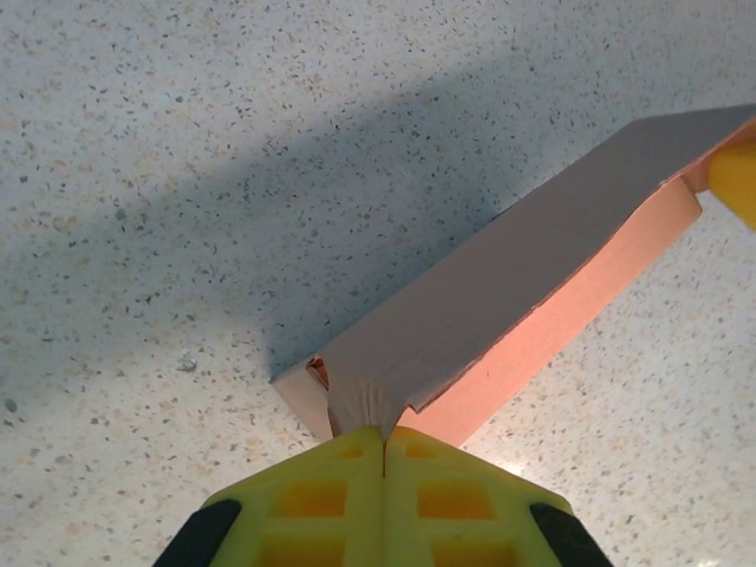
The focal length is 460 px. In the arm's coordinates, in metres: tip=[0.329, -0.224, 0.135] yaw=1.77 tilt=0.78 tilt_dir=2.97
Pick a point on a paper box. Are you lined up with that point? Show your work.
Paper box: pixel (437, 359)
Going straight down, the gripper lands at: (292, 421)
Gap right in the picture: about 0.013 m
Gap up in the picture: about 0.020 m
Picture right, in the arm's axes = (cos(yaw), sin(yaw)) = (cos(1.77), sin(1.77)) = (-0.198, 0.980)
Picture up, in the arm's axes = (-sin(yaw), cos(yaw)) = (-0.980, -0.198)
Move = gap right * picture right + gap up * picture up = 0.013 * (-0.198, 0.980) + 0.020 * (-0.980, -0.198) = (-0.022, 0.009) m
New position = tip + move = (0.329, -0.224) + (-0.022, 0.009) = (0.307, -0.215) m
Distance to move = sqrt((-0.022)^2 + 0.009^2) = 0.024 m
Lined up (within 0.02 m)? 0.024 >= 0.02, so no
